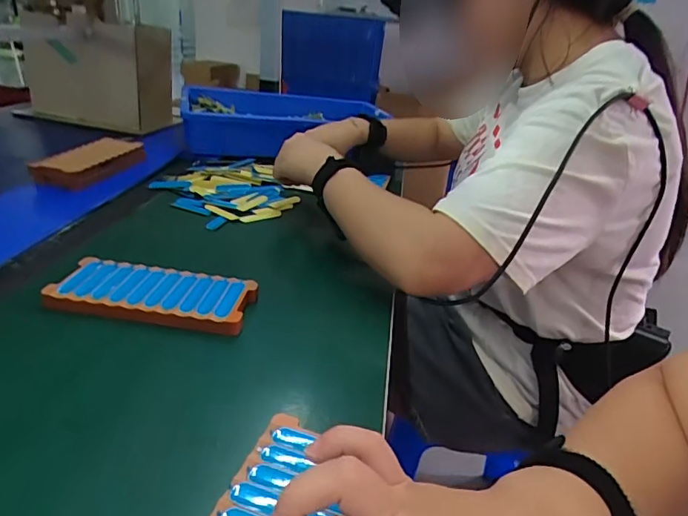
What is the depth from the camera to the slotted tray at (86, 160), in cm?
77.0
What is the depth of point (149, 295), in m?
0.453
